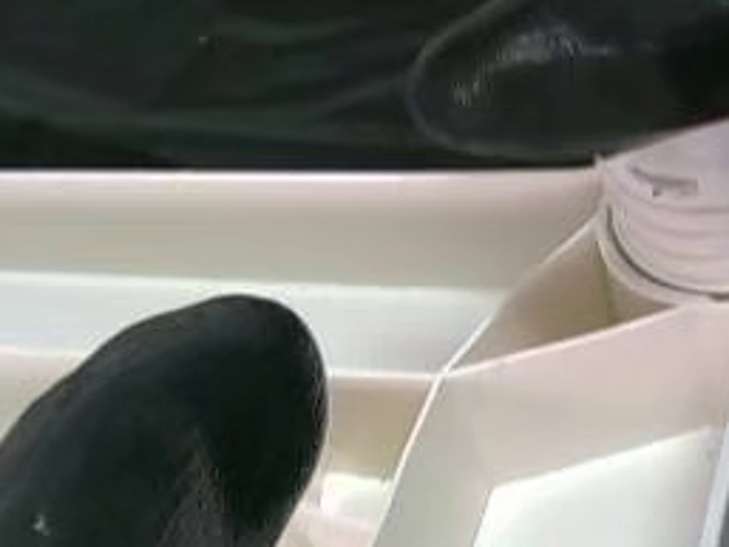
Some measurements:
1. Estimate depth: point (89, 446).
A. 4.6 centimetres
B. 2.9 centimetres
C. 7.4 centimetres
C. 7.4 centimetres
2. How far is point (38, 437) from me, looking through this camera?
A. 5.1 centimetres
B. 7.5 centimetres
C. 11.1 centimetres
B. 7.5 centimetres
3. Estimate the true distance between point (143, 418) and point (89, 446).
0.4 centimetres
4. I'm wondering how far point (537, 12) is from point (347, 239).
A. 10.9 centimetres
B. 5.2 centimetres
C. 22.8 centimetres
A. 10.9 centimetres
